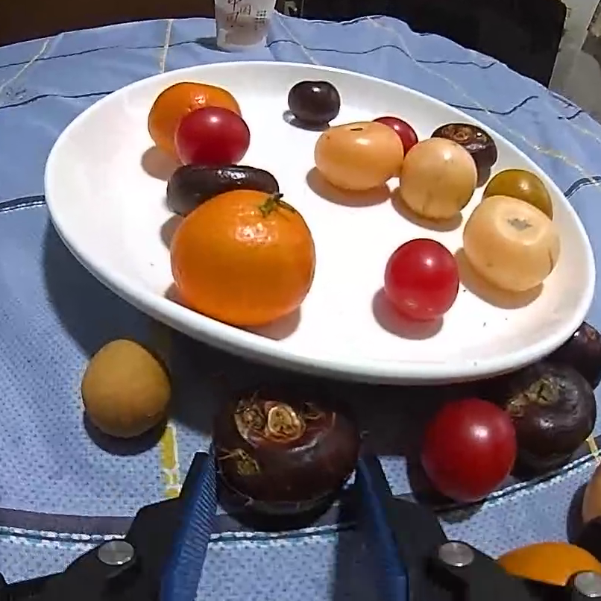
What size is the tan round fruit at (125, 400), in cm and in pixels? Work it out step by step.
Real size ≈ 2.9 cm
Edges: (125, 339), (125, 439)
Apparent size = 439 - 339 = 100 px
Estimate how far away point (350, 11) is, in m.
1.023
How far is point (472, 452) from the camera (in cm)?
11.7
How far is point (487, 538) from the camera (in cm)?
12.4
